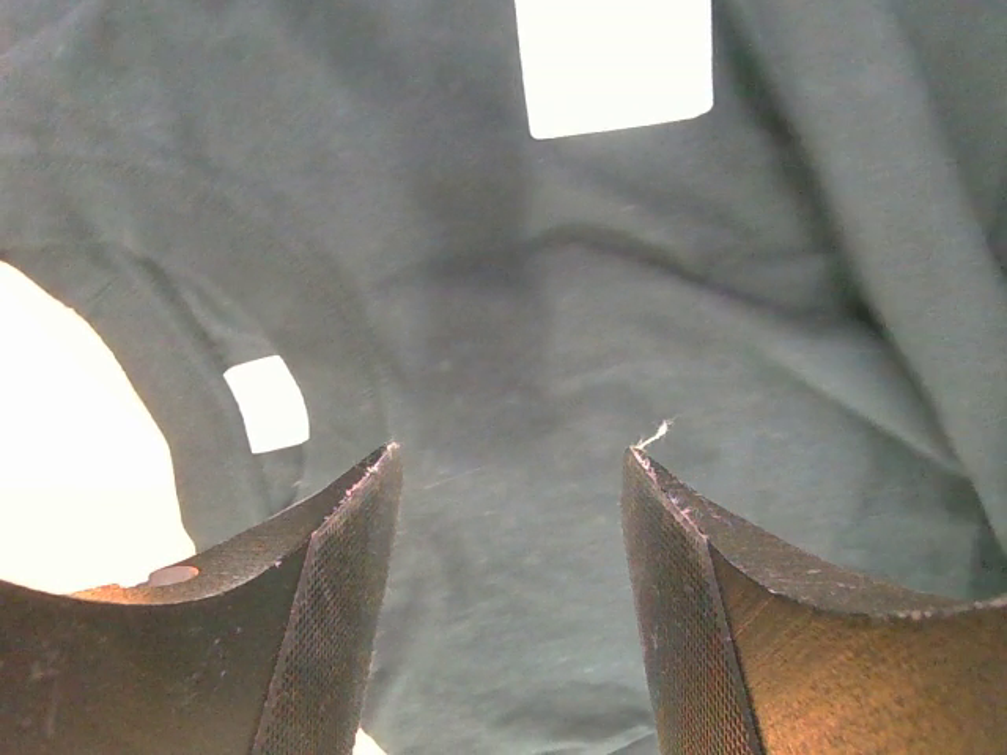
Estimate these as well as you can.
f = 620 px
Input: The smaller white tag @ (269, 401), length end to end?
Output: Around 33 millimeters
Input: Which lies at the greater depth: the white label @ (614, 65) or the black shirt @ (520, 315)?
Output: The black shirt
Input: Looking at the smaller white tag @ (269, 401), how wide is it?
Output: Around 22 millimeters
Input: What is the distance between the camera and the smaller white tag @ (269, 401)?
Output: Around 208 millimeters
